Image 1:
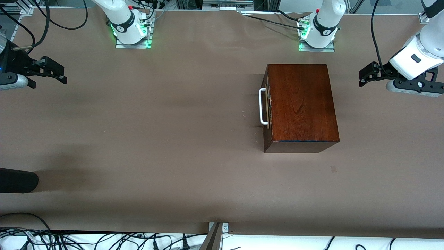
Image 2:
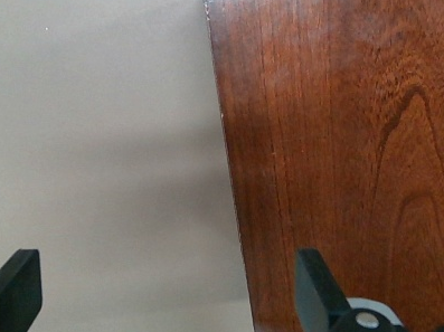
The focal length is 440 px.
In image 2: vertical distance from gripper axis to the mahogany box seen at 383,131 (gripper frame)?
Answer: up by 2.2 centimetres
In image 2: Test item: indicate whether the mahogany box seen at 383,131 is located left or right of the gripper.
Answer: right
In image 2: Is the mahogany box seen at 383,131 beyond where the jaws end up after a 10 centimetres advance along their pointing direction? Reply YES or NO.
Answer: YES
